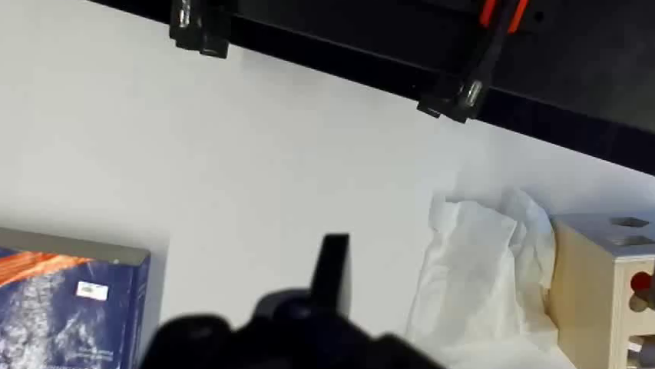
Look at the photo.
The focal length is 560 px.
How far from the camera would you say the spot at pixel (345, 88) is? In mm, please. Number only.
570
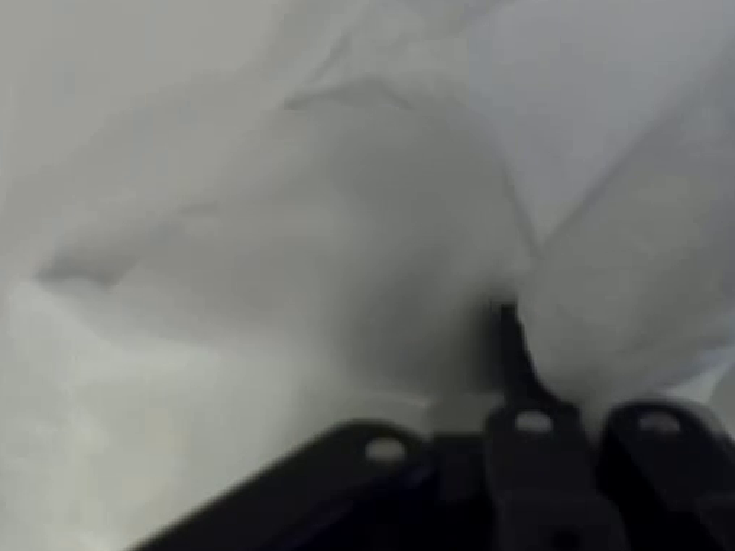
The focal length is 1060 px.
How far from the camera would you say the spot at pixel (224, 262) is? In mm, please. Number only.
163
